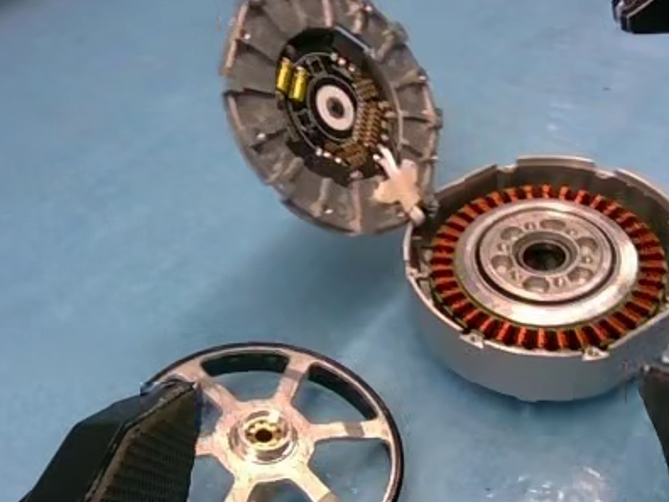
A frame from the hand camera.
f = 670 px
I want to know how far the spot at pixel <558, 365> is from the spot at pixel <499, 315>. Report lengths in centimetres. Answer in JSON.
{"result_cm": 2.4}

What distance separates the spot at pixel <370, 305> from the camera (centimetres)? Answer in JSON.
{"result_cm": 24.9}

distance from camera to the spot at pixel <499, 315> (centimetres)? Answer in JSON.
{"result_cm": 20.2}

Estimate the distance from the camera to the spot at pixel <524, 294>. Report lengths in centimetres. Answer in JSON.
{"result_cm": 20.3}

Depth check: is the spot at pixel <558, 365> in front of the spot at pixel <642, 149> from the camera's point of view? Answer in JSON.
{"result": true}

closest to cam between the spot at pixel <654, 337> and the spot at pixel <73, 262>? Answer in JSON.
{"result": "spot at pixel <654, 337>"}

